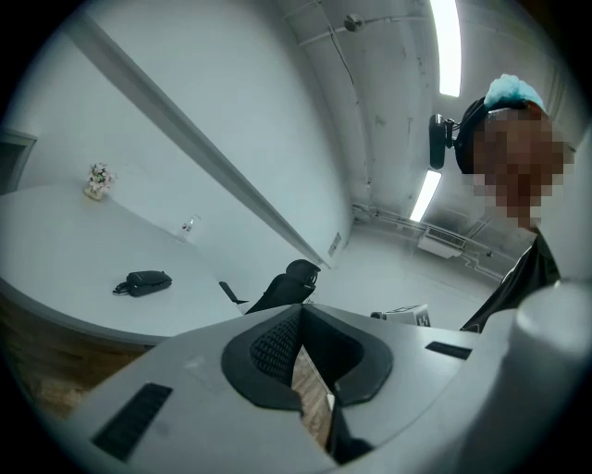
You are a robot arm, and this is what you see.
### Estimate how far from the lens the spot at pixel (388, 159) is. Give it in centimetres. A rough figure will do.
189 centimetres

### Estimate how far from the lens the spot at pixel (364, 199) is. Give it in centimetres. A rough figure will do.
283 centimetres

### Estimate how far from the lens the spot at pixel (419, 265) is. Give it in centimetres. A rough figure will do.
268 centimetres

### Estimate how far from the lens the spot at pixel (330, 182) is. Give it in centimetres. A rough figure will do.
214 centimetres

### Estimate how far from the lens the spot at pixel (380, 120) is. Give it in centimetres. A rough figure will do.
143 centimetres

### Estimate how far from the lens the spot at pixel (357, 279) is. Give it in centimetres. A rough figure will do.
318 centimetres

